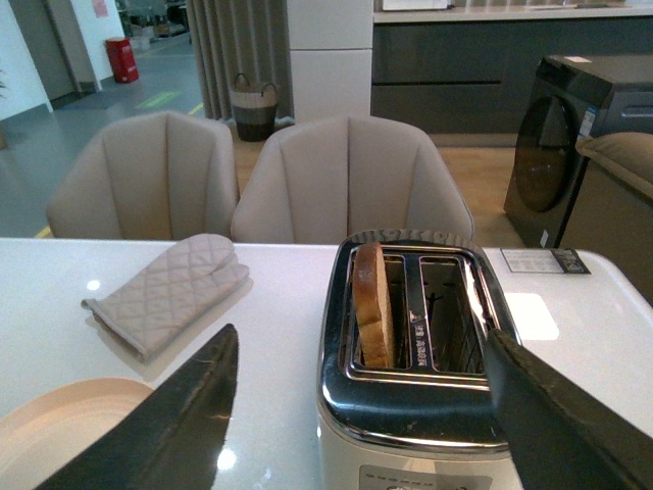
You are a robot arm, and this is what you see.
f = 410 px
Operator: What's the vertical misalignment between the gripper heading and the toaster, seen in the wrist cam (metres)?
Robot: 0.150 metres down
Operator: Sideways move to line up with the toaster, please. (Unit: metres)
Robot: 0.043 metres to the right
